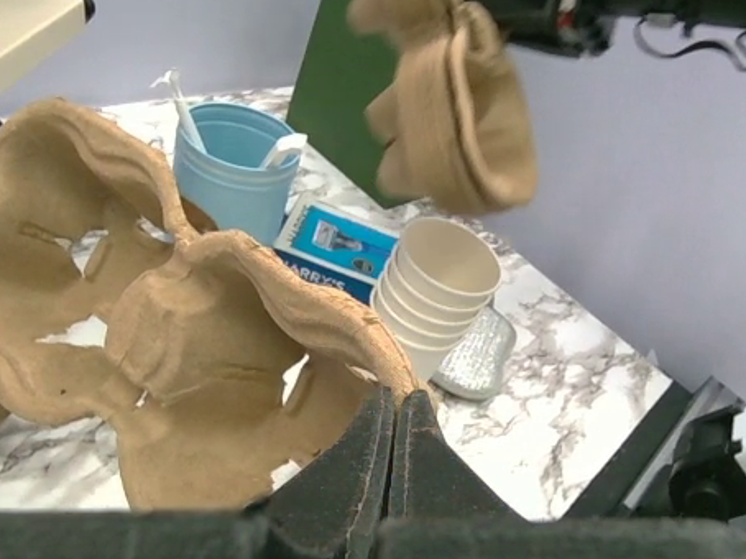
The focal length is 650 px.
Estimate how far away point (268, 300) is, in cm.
16.6
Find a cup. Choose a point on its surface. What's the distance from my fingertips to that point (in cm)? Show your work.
Where the fingertips would meet: pixel (400, 406), depth ≈ 14.9 cm
Cup: pixel (239, 194), depth ≈ 54.1 cm
Forward = object depth - fingertip depth = 54.1 - 14.9 = 39.2 cm
Right of the fingertips ≈ -15.3 cm
Down from the fingertips ≈ -12.8 cm
Straight-line distance = √(forward² + right² + down²) = √(39.2² + (-15.3)² + (-12.8)²) = 44.0 cm
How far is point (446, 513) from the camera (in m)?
0.079
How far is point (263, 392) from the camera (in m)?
0.204
